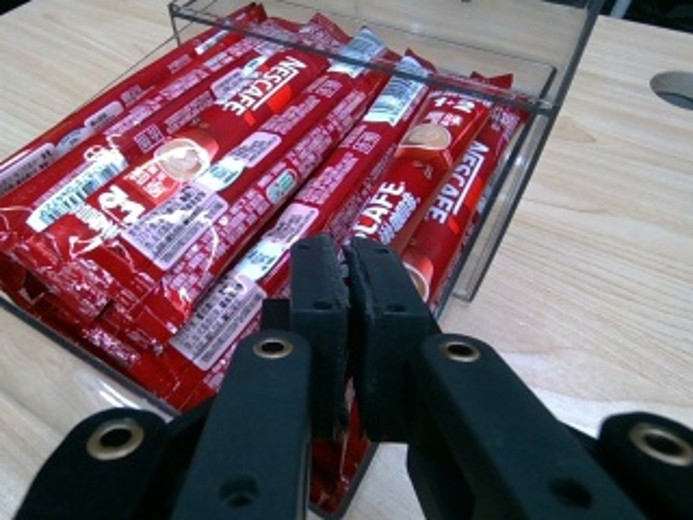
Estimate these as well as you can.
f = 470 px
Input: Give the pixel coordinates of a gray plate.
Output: Not in this picture
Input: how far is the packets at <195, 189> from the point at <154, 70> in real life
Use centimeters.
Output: 7.9
